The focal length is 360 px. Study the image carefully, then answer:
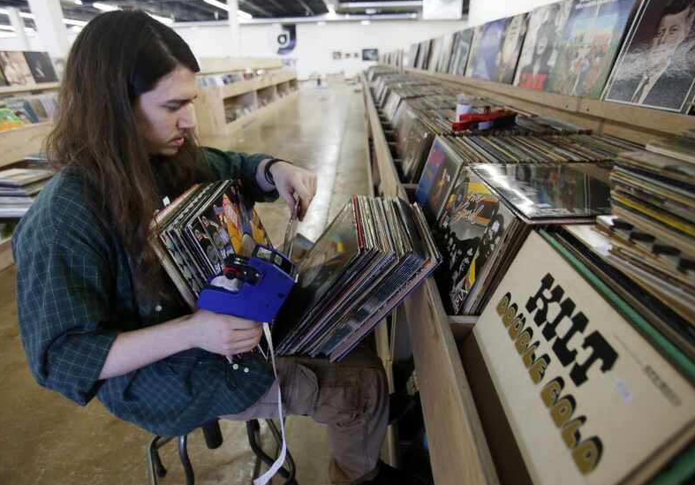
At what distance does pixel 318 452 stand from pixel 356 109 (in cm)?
904

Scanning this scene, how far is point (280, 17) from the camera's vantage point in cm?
1871

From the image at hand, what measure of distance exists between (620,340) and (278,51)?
22125 millimetres

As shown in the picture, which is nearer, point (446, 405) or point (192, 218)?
point (446, 405)

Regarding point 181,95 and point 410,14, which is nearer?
point 181,95

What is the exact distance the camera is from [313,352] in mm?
967

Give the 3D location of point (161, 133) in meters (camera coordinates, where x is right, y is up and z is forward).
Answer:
(-0.46, 0.27, 0.88)

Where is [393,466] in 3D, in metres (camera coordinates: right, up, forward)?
(0.15, -0.72, 1.16)

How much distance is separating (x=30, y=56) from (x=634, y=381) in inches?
192

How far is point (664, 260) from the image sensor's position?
401 millimetres

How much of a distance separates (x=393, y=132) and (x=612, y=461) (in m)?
2.27

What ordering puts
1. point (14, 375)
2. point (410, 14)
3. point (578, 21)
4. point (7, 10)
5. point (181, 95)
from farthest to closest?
1. point (410, 14)
2. point (7, 10)
3. point (14, 375)
4. point (578, 21)
5. point (181, 95)

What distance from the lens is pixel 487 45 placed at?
7.76 ft

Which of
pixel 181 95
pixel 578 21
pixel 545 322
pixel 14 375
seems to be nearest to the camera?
pixel 545 322

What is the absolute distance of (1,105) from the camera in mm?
2692

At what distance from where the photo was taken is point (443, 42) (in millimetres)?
3729

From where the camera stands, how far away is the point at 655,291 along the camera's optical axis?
0.42 m

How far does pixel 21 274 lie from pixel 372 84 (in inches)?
255

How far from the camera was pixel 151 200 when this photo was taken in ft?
2.64

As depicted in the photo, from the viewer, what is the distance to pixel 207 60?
697 centimetres

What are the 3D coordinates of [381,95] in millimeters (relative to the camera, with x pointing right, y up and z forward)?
(387, 1690, 4094)

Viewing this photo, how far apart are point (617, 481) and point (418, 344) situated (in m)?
0.50

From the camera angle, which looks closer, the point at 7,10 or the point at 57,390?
the point at 57,390
